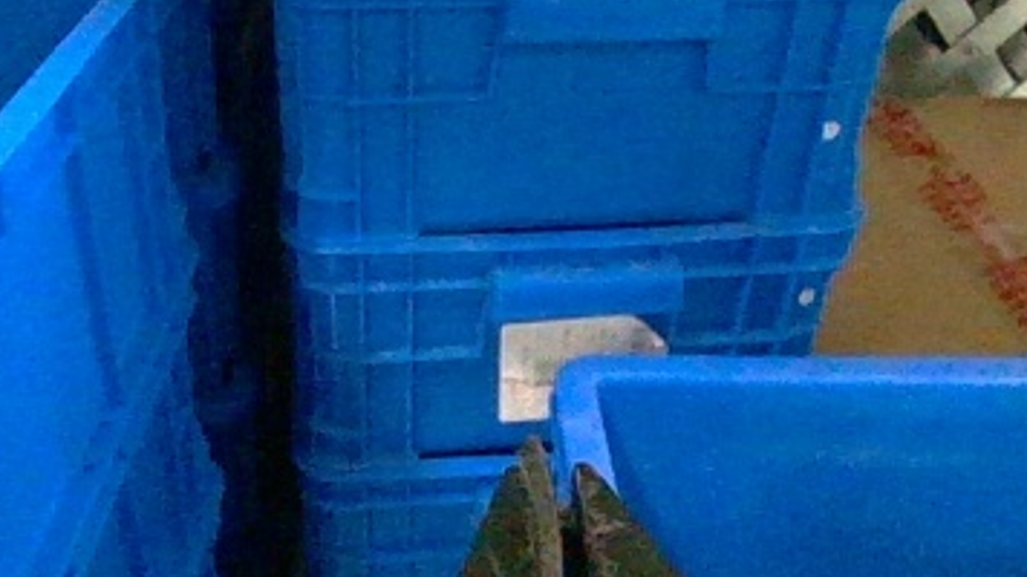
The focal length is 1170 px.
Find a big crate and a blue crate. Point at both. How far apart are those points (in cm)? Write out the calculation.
Big crate: at (434, 341), depth ≈ 64.0 cm
Blue crate: at (471, 82), depth ≈ 56.6 cm
Offset in the image plane ≈ 13.3 cm
Depth offset = 64.0 − 56.6 = 7.4 cm
Distance = √(offset in the image plane² + depth offset²) = √(13.3² + 7.4²) = 15.2 cm
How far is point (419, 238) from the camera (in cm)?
60.8
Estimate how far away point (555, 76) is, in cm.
57.0
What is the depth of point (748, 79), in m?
0.587
